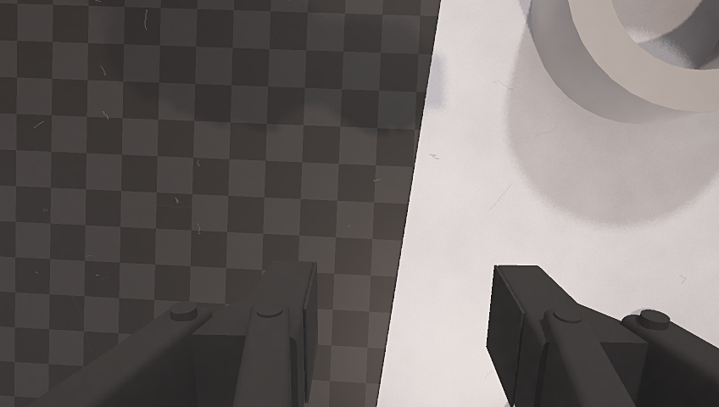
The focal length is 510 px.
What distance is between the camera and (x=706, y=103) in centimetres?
20.4

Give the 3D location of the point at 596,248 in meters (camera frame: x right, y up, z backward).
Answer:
(0.119, -0.022, -0.257)

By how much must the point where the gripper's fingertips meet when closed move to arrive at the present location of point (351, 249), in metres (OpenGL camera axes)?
(-0.015, 0.000, -0.144)

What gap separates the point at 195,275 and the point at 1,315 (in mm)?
108

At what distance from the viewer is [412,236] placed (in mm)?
260

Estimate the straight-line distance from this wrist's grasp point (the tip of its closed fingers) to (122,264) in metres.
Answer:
0.202

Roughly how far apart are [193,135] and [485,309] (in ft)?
0.572

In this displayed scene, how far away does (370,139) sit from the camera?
0.856ft

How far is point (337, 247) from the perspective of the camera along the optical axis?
0.868 ft

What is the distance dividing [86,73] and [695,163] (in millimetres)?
311

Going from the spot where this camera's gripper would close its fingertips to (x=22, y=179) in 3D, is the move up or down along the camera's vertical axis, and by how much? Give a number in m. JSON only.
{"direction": "up", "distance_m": 0.037}

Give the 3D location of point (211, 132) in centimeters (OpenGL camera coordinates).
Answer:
(-7.6, 3.7, -26.4)

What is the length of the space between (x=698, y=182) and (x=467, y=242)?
0.382 ft

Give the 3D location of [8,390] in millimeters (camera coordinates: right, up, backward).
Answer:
(-190, -101, -276)

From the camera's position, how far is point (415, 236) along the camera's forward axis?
26.0cm

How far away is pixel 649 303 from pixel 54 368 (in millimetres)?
312

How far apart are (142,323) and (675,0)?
0.314 meters

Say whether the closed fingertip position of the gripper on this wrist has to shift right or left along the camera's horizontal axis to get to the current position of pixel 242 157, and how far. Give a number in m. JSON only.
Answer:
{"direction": "left", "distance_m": 0.070}

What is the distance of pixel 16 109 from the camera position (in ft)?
0.880

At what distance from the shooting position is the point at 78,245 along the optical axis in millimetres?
271

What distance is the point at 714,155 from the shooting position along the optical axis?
0.252 meters

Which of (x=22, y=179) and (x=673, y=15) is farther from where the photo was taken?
(x=22, y=179)

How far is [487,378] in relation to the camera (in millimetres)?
262
